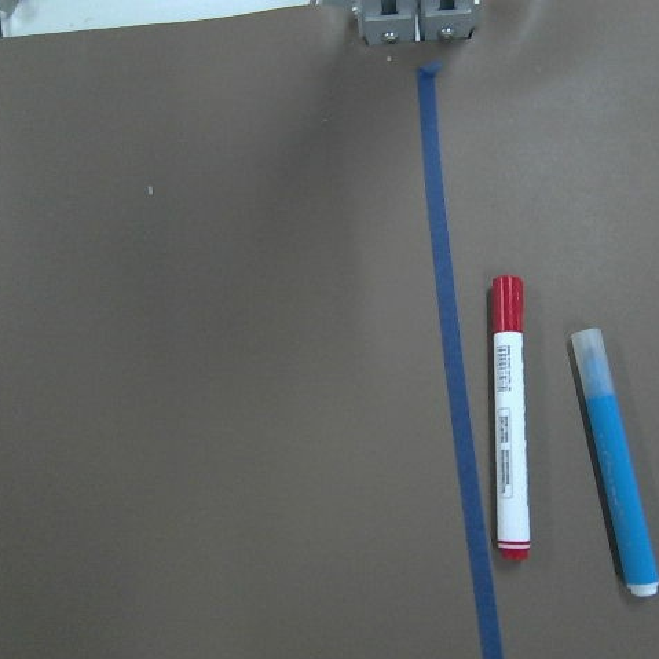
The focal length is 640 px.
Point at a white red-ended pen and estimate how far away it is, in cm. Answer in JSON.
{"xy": [508, 299], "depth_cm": 33.4}
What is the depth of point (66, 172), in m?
0.37
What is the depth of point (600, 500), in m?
0.32
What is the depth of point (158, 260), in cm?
35.6
